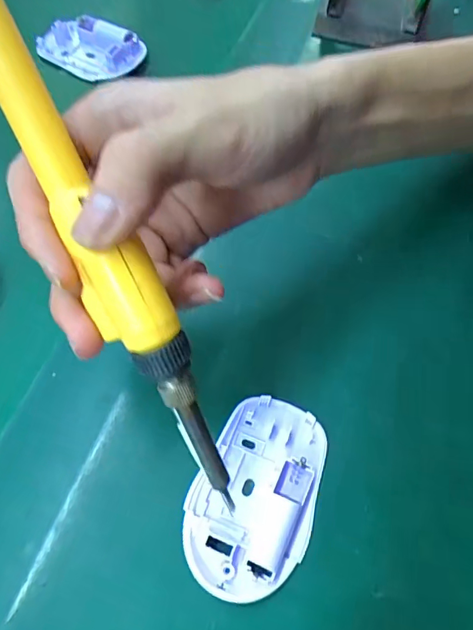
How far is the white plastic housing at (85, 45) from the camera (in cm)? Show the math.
Edge pixels: (46, 32), (139, 67)
Physical span ~ 8.4 cm
Span in the image = sqrt((139 - 46)**2 + (67 - 32)**2) = 99 px
Focal length ~ 460 px
Distance from the camera = focal length * physical span / span in the image = 460 * 8.4 / 99 = 39.0 cm
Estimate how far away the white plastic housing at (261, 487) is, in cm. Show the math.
Edge pixels: (295, 406), (218, 599)
Physical span ~ 10.8 cm
Span in the image = sqrt((295 - 218)**2 + (599 - 406)**2) = 208 px
Distance from the camera = focal length * physical span / span in the image = 460 * 10.8 / 208 = 23.9 cm
